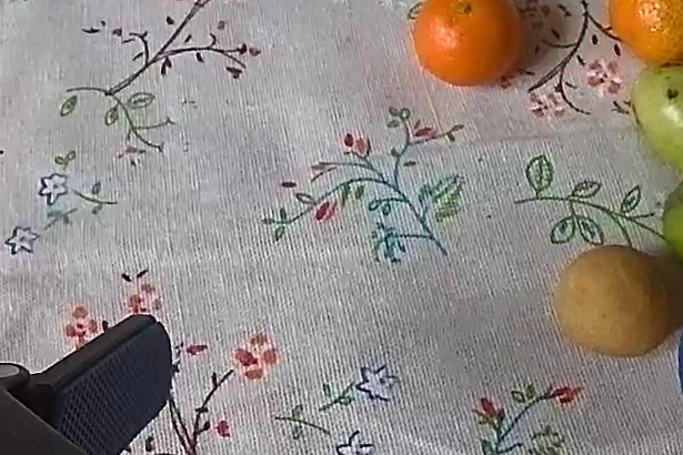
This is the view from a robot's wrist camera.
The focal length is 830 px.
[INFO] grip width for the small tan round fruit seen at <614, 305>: 2.7 centimeters
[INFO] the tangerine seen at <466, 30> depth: 21.9 centimeters
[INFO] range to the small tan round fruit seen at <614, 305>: 17.9 centimeters
